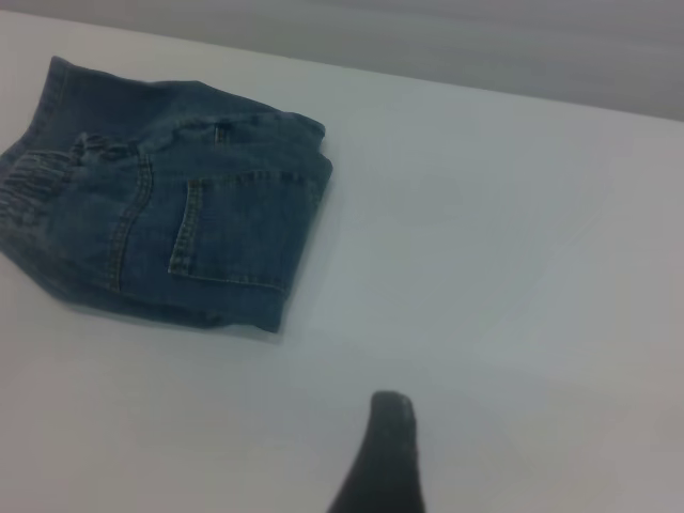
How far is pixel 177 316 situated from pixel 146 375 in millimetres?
52

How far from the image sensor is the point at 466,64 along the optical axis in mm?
736

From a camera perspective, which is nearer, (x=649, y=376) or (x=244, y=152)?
(x=649, y=376)

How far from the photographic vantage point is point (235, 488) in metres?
0.431

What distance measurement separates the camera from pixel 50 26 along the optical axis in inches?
31.12

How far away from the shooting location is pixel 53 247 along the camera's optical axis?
54.9 cm

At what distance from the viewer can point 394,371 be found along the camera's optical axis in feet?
1.601

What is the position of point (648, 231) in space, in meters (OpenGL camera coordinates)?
(0.277, 0.028, -0.582)

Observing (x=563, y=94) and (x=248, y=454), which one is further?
(x=563, y=94)

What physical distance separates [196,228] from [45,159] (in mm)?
170

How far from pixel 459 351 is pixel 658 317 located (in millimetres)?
166

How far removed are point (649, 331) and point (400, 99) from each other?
0.345m

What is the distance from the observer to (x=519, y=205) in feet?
1.969

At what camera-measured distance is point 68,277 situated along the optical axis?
532 millimetres

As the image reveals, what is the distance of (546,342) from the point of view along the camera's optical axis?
0.506m

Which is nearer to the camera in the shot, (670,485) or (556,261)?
(670,485)

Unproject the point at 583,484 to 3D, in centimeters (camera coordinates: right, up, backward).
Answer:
(16.4, -14.8, -43.6)

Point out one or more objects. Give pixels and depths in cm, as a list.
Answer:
- pants (160, 226): 55.9 cm
